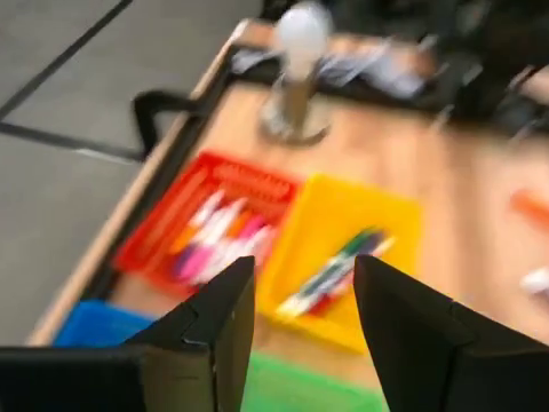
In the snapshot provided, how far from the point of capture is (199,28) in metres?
2.343

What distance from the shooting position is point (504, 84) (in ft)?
1.550

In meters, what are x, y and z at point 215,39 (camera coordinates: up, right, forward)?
(1.010, -0.357, 2.250)

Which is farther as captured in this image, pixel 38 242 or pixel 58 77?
pixel 58 77

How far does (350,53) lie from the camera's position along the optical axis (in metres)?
0.571

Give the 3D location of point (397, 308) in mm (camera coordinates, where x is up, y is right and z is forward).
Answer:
(-22, 26, 78)

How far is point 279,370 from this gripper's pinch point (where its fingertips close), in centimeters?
17.5

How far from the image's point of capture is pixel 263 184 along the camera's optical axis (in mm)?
383

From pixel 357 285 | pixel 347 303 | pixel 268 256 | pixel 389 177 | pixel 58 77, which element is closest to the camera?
pixel 357 285

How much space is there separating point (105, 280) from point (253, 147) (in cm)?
23.7

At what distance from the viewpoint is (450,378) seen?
6.0 centimetres

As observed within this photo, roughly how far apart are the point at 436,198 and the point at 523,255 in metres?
0.105

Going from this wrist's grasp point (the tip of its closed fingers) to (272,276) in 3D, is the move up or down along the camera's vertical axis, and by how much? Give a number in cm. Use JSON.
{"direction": "down", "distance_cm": 3.7}

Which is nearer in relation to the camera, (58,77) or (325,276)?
(325,276)

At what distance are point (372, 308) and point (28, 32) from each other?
2.811 meters

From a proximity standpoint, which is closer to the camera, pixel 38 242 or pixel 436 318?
pixel 436 318

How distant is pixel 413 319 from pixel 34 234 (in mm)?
1503

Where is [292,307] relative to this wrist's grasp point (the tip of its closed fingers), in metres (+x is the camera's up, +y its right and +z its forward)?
(-0.071, 0.006, 0.221)

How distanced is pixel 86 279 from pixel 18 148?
5.073ft

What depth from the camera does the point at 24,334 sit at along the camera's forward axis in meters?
1.090

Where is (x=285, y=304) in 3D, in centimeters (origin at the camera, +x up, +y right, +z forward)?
(-9.0, 1.0, 33.5)

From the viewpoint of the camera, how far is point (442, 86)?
0.532 m

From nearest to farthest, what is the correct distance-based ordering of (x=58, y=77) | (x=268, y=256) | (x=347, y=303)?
(x=268, y=256), (x=347, y=303), (x=58, y=77)

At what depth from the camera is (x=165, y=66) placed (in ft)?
6.668

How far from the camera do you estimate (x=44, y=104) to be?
1.771 metres

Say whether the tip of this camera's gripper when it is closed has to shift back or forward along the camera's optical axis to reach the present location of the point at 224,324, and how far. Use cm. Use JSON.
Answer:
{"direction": "back", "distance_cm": 4.4}

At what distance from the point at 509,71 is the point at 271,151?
0.312m
